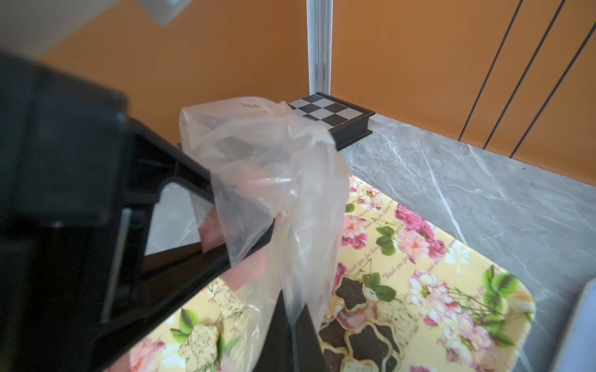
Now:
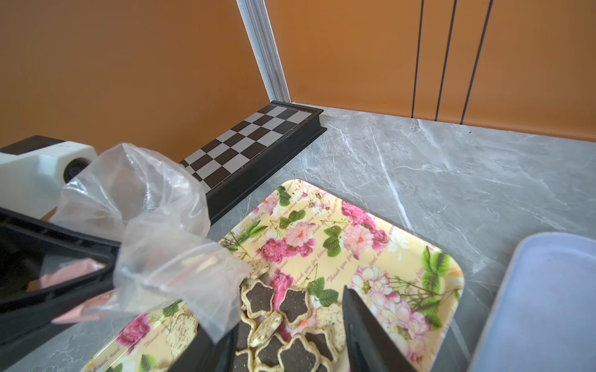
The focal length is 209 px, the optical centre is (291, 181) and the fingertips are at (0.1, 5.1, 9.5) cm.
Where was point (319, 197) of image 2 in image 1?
[371, 196]
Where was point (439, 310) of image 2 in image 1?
[505, 329]
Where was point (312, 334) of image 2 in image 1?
[377, 324]
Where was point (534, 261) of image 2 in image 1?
out of view
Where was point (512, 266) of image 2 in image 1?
[584, 303]
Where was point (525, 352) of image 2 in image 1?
out of view
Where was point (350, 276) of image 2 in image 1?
[407, 277]
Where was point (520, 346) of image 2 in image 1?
out of view
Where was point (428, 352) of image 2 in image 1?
[501, 366]
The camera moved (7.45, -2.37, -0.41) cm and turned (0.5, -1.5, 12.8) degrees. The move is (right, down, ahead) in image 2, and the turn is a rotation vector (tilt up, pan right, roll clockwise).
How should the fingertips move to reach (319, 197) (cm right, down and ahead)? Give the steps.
Match in image 1: (371, 196)
Lens distortion: small
Without the rotation = (371, 196) rotated by (-0.5, 1.5, -12.8) degrees = (379, 179)
Shift in x = 379 - 319 = 60 px
Pixels from centre = 379 - 291 = 88 px
Depth = (focal length * move right - pixels from centre * move ahead) / shift = (209 * 7.45 - 88 * (-0.41)) / 60 = (1557.05 - (-36.08)) / 60 = 1593.13 / 60 = 26.6 cm
Right of the camera = (x - centre x) * depth / focal length = (319 - 291) * 26.6 / 209 = 3.6 cm
Down from the camera = (y - centre y) * depth / focal length = (197 - 181) * 26.6 / 209 = 2.0 cm
From the fingertips = (right, down, depth) - fingertips = (3.6, 2.0, 26.6) - (0.1, 5.1, 9.5) = (3.5, -3.1, 17.1) cm
Would closing now pinch that exact spot? no
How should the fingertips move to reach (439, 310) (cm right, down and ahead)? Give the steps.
Match in image 1: (505, 329)
Lens distortion: small
Without the rotation = (505, 329) rotated by (-0.5, 1.5, -12.8) degrees = (547, 283)
Shift in x = 547 - 439 = 108 px
Pixels from centre = 547 - 291 = 256 px
Depth = (focal length * move right - pixels from centre * move ahead) / shift = (209 * 7.45 - 256 * (-0.41)) / 108 = (1557.05 - (-104.96)) / 108 = 1662.01 / 108 = 15.4 cm
Right of the camera ≈ 11.0 cm
Down from the camera ≈ 8.9 cm
From the fingertips = (right, down, depth) - fingertips = (11.0, 8.9, 15.4) - (0.1, 5.1, 9.5) = (10.9, 3.8, 5.9) cm
Would closing now pinch that exact spot? no
